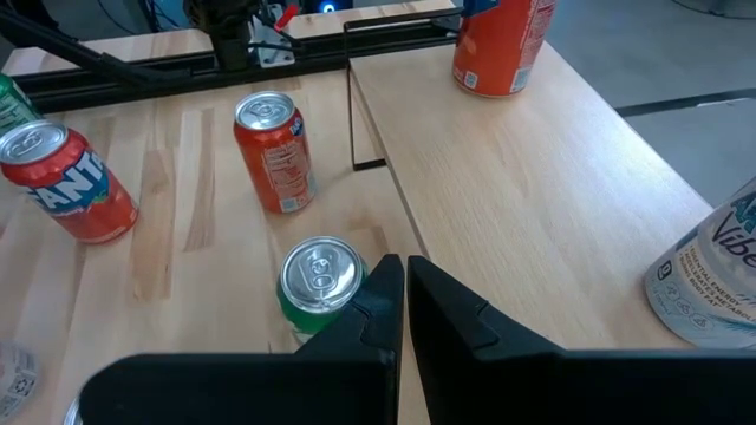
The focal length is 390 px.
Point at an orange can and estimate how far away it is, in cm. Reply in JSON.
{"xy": [504, 24], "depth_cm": 27.1}
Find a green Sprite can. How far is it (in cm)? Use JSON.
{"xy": [324, 269], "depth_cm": 24.9}
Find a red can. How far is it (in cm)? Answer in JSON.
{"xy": [51, 163], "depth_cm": 32.0}
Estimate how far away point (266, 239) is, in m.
0.41
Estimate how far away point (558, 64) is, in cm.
35.5
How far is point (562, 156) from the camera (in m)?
0.28
